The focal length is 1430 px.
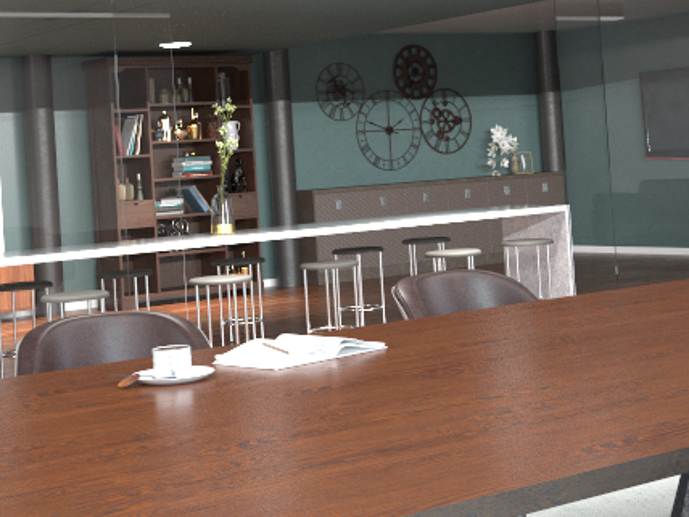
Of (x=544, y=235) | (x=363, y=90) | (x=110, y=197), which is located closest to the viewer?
(x=110, y=197)

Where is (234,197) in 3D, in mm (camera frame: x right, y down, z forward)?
(-909, -507, 11782)

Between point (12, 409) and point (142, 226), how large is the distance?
10.3ft

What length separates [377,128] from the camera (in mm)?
13214

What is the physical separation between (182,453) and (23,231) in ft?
11.2

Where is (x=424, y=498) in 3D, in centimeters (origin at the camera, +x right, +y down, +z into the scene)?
(8, 25, 155)

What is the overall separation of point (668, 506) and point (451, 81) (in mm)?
9744

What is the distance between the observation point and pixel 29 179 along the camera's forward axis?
16.9 ft

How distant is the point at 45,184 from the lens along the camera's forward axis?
5.18 m

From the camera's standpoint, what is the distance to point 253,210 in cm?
1188

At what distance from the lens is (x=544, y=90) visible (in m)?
14.1

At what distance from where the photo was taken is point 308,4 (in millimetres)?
8639

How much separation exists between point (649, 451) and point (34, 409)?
1.03 metres

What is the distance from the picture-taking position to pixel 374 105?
43.2 feet

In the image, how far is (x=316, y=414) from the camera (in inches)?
82.1

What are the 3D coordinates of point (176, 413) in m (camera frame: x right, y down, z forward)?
(-0.25, 0.23, 2.17)

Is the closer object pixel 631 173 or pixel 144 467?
pixel 144 467

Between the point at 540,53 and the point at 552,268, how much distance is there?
5.52 meters

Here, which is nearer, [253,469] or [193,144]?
[253,469]

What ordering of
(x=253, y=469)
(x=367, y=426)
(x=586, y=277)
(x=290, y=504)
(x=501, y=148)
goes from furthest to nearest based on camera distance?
(x=501, y=148), (x=586, y=277), (x=367, y=426), (x=253, y=469), (x=290, y=504)

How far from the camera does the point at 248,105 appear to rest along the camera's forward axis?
38.8 ft

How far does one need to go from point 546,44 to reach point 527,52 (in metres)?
0.24

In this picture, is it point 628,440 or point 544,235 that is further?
point 544,235
